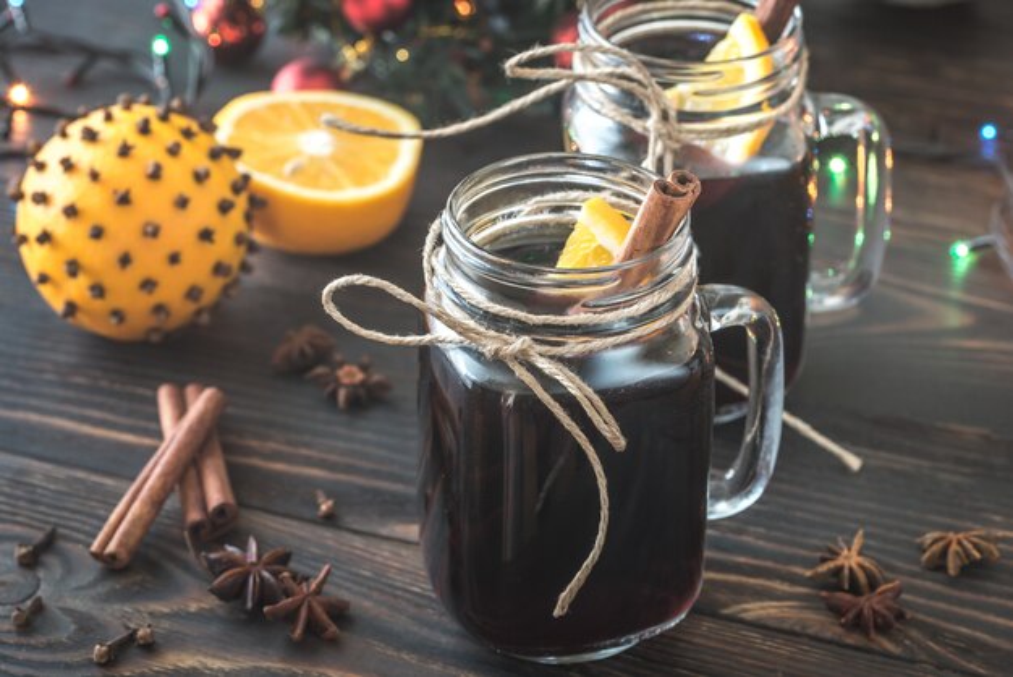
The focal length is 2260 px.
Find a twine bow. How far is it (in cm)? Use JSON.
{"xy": [529, 355], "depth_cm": 56.0}
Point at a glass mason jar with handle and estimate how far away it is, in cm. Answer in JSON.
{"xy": [536, 460], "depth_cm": 57.8}
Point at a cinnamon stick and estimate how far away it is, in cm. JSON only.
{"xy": [156, 483], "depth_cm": 66.3}
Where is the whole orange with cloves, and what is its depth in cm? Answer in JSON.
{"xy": [133, 221], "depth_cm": 69.8}
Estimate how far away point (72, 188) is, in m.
0.699
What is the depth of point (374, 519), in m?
0.666
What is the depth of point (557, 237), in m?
0.612
